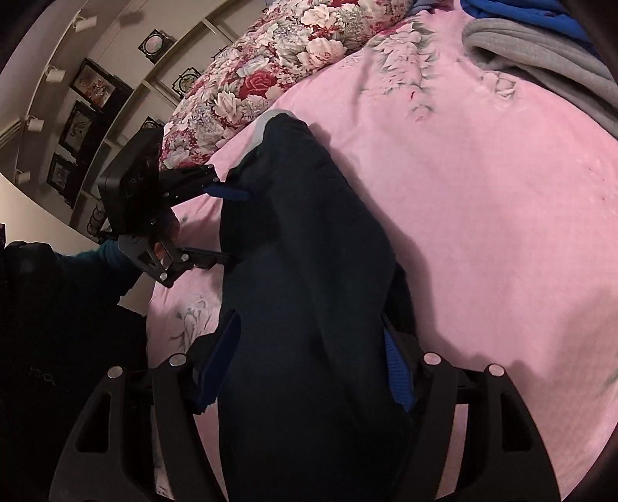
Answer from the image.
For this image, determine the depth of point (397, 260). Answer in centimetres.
Maybe 14.8 cm.
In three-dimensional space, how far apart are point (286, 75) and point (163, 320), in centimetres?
About 49.2 cm, straight-line.
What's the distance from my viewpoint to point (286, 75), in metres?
Somewhere near 0.382 m.
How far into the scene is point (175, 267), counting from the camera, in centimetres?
20.2 cm, roughly.
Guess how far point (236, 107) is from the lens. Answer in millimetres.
Maybe 426 mm.
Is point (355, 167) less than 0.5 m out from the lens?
Yes
